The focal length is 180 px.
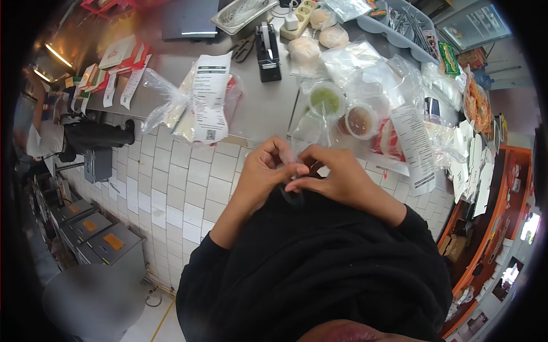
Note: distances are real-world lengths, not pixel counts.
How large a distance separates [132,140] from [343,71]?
6.313 feet

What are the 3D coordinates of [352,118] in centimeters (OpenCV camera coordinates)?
(17.9, -11.9, 38.8)

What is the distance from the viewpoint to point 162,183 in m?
1.407

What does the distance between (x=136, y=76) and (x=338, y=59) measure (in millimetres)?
718

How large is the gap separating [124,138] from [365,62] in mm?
2137

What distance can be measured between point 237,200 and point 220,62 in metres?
0.298

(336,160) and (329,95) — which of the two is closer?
(336,160)

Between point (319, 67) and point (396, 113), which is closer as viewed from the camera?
point (396, 113)

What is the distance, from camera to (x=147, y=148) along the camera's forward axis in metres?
1.354

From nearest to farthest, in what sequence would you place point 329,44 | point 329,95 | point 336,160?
1. point 336,160
2. point 329,95
3. point 329,44

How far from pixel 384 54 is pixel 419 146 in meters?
0.380

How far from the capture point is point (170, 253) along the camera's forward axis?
1.533 metres

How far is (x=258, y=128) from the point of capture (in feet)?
1.583

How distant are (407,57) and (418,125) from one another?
0.410 metres

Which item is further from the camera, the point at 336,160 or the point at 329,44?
the point at 329,44

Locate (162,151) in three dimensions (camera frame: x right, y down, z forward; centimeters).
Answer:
(-105.6, -14.1, 135.2)

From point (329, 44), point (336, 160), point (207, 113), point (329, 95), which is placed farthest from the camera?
point (329, 44)

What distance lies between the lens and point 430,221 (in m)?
1.479

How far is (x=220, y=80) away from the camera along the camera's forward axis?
0.334 metres

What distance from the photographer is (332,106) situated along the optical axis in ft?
1.244

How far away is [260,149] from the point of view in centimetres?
25.9

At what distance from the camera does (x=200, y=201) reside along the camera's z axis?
1.421 metres

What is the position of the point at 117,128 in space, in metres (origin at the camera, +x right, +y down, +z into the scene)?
(-1.824, -0.446, 1.319)
